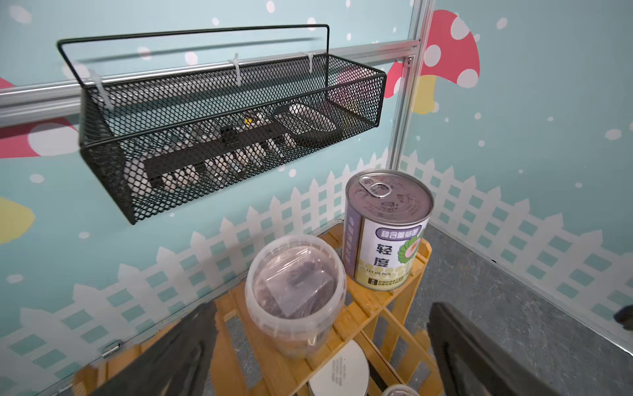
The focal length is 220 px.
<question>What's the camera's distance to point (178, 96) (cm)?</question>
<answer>around 31.3 centimeters</answer>
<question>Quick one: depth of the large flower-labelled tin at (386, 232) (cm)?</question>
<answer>around 17.0 centimeters</answer>
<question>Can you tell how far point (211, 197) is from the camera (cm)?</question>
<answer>around 44.3 centimeters</answer>
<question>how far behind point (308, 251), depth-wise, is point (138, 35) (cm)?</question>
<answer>around 11.6 centimeters</answer>
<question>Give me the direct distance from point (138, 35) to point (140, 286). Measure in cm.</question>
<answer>around 40.4 centimeters</answer>
